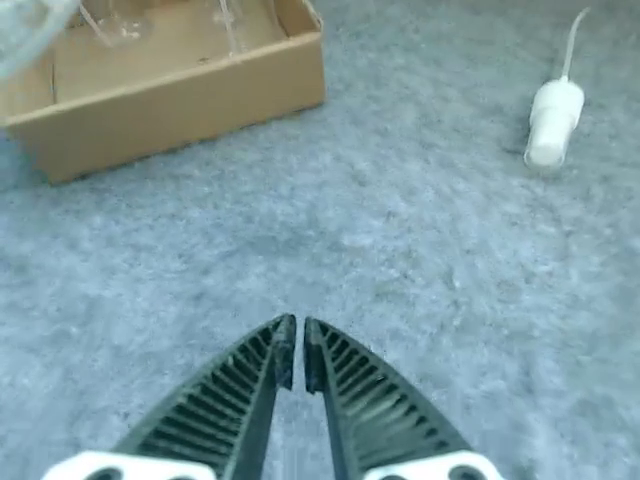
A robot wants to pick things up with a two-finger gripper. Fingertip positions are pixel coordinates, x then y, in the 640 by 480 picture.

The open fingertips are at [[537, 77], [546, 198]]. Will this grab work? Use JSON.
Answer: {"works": true}

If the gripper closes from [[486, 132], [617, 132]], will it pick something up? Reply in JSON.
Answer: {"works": true}

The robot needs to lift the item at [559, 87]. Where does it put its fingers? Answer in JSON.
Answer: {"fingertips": [[503, 123], [596, 143]]}

